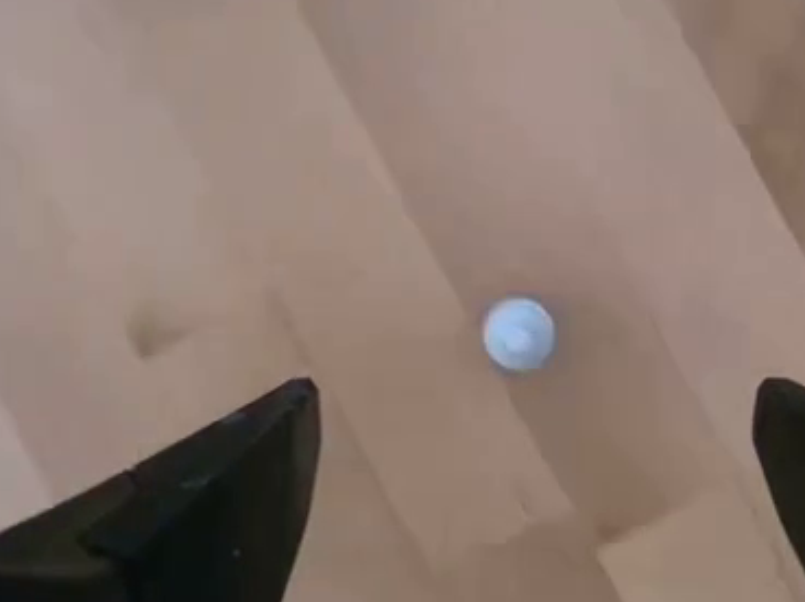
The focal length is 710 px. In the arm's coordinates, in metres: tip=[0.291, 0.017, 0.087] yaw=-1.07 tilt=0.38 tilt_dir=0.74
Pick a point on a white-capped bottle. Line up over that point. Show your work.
White-capped bottle: pixel (518, 334)
Spot straight below the gripper: (537, 373)
Offset right in the image ≈ -0.004 m
Offset up in the image ≈ 0.013 m
Image right, in the arm's axes = (cos(yaw), sin(yaw)) = (cos(-1.07), sin(-1.07)) = (0.480, -0.877)
Image up, in the arm's axes = (-sin(yaw), cos(yaw)) = (0.877, 0.480)
Move = offset right × image right + offset up × image up = -0.004 × (0.480, -0.877) + 0.013 × (0.877, 0.480) = (0.009, 0.010) m
Target = tip + move = (0.291, 0.017) + (0.009, 0.010) = (0.300, 0.027) m
Length of the move = √(0.009² + 0.010²) = 0.013 m
Lined up already (within 0.02 m)? 0.013 < 0.02, so yes
